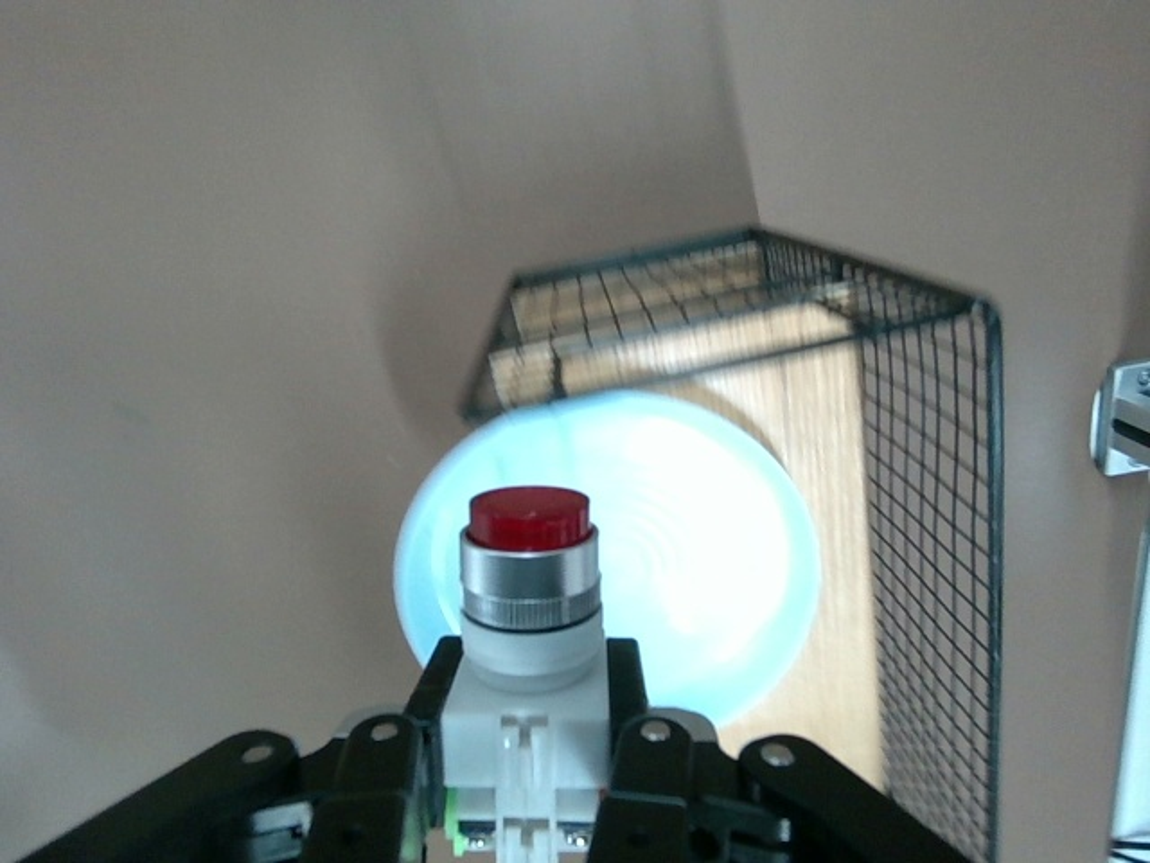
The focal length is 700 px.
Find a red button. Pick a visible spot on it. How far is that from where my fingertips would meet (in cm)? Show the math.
Where the fingertips would meet: at (537, 702), depth: about 16.4 cm
Red button: at (525, 516), depth: about 12.9 cm
Ahead = object depth - fingertip depth = 12.9 - 16.4 = -3.5 cm
Right of the fingertips: about 0.0 cm
Down from the fingertips: about -4.8 cm
Total distance = sqrt(ahead^2 + right^2 + down^2) = sqrt((-3.5)^2 + 0.0^2 + (-4.8)^2) = 5.9 cm
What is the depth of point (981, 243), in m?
0.431
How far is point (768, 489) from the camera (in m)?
0.300
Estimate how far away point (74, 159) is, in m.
0.403
